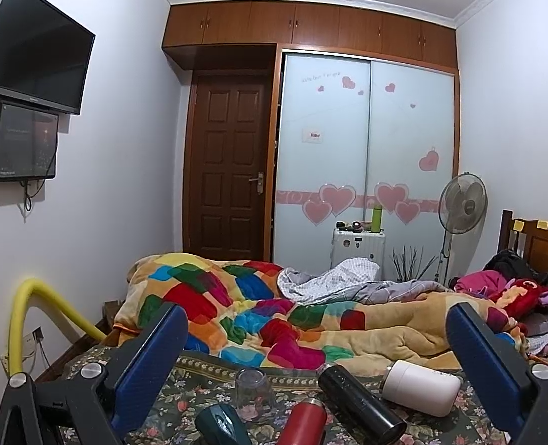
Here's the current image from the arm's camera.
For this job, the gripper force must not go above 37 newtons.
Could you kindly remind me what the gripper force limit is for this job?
The gripper force limit is 37 newtons.
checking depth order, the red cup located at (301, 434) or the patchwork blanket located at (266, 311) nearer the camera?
the red cup
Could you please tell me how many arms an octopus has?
An octopus has eight arms.
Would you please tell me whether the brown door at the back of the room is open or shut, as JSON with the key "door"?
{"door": "shut"}
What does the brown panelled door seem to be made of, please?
It seems to be made of wood.
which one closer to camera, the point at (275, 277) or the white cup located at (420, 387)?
the white cup located at (420, 387)
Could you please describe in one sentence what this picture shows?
Two robot grippers reach over a surface with a floral cloth holding several drink containers, in a bedroom with a colourful blanket on the bed, a wardrobe with heart designs and a standing fan.
